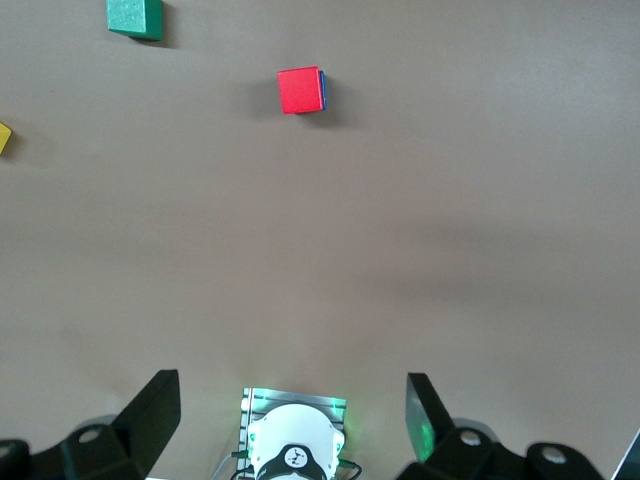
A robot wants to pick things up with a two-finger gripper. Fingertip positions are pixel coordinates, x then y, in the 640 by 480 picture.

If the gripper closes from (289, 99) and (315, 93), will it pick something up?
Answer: No

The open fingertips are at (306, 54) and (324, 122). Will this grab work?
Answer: Yes

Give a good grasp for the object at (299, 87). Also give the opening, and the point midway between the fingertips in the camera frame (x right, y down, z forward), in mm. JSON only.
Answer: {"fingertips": [[273, 94], [329, 88]], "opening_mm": 72, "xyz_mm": [-27, -192, 494]}

